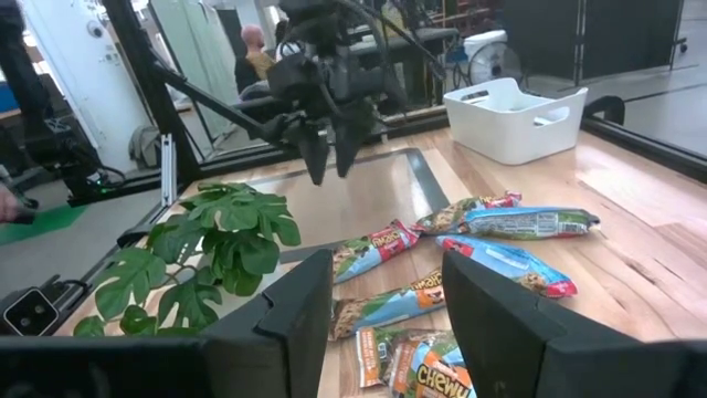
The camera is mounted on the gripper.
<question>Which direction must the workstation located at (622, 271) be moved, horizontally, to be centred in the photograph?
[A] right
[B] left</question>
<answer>[B] left</answer>
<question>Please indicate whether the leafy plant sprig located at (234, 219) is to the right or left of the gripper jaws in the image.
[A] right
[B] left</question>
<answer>[B] left</answer>
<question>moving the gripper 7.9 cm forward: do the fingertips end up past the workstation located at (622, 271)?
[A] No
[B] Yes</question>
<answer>[A] No</answer>
